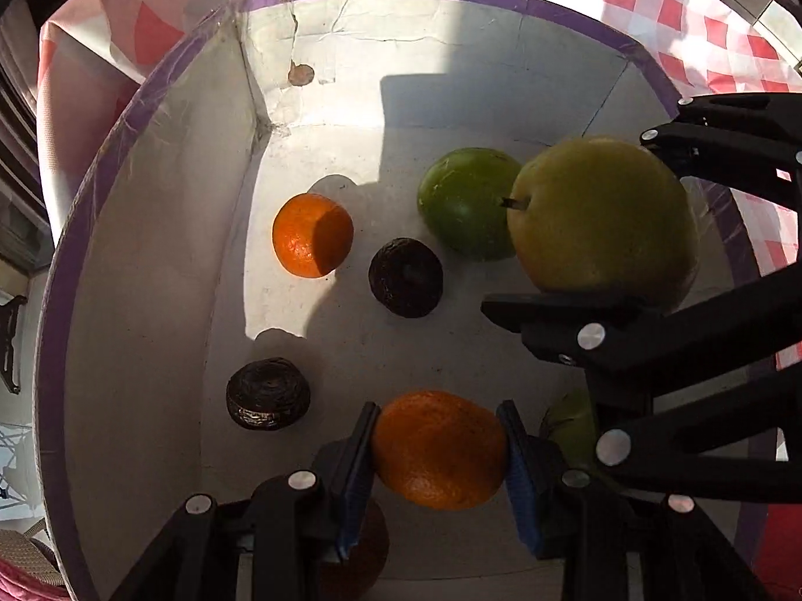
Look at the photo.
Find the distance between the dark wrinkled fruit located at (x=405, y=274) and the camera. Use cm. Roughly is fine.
Roughly 18 centimetres.
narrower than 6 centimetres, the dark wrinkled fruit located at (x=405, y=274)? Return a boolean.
True
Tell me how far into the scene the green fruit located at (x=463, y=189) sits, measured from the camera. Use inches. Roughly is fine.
Roughly 6 inches.
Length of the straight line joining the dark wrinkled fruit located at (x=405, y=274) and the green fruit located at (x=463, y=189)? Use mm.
Roughly 50 millimetres.
